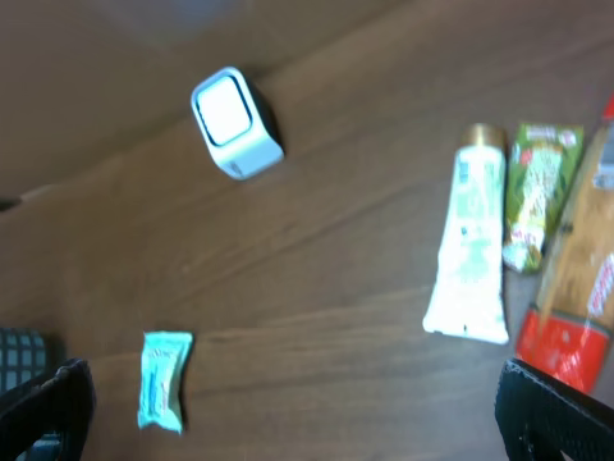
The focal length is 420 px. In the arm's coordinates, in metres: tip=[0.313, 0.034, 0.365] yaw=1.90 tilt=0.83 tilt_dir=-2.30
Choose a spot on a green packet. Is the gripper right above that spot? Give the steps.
Green packet: pixel (545, 154)
Where the gripper would land: (470, 351)
Error right in the image ≈ 0.086 m
Error up in the image ≈ 0.175 m
Image right, in the arm's axes = (cos(yaw), sin(yaw)) = (cos(1.90), sin(1.90)) = (-0.323, 0.946)
Image up, in the arm's axes = (-sin(yaw), cos(yaw)) = (-0.946, -0.323)
Move = error right * image right + error up * image up = 0.086 * (-0.323, 0.946) + 0.175 * (-0.946, -0.323) = (-0.193, 0.025) m
Goal = tip + move = (0.313, 0.034) + (-0.193, 0.025) = (0.120, 0.059) m
Distance to move = sqrt((-0.193)^2 + 0.025^2) = 0.195 m
Lined up (within 0.02 m)? 0.195 >= 0.02, so no
